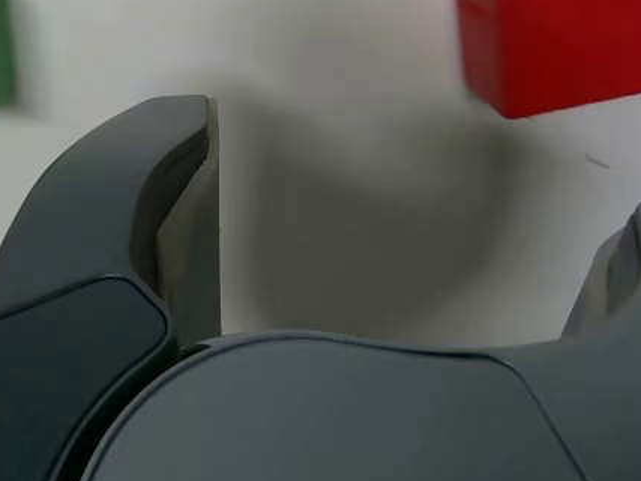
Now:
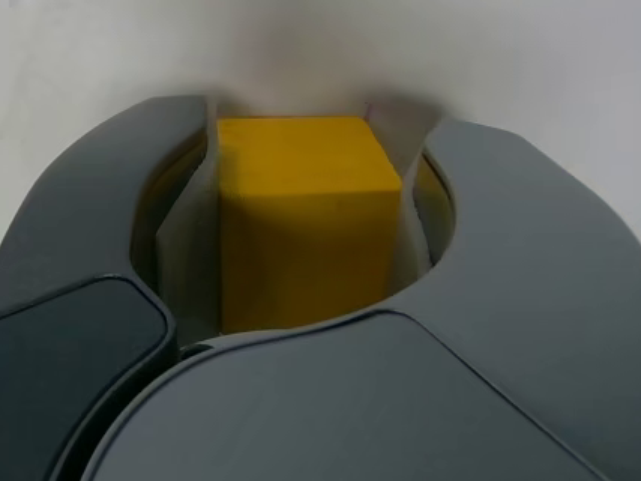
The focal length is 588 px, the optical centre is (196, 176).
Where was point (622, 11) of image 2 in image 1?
out of view
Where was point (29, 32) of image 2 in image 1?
out of view
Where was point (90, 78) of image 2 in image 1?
out of view
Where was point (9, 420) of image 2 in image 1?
on the gripper
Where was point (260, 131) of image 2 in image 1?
out of view
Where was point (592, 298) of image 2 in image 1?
out of view
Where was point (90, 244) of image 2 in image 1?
on the gripper
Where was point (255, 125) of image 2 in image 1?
out of view
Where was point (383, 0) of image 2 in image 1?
out of view
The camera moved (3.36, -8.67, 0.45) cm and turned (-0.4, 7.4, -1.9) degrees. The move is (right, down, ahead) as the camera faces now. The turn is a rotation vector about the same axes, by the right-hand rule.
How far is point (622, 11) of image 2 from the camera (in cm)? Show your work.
Match in image 1: out of view, so can't triangulate
Depth ≈ 13.7 cm
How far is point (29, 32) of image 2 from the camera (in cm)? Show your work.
Match in image 1: out of view, so can't triangulate
Depth ≈ 14.9 cm
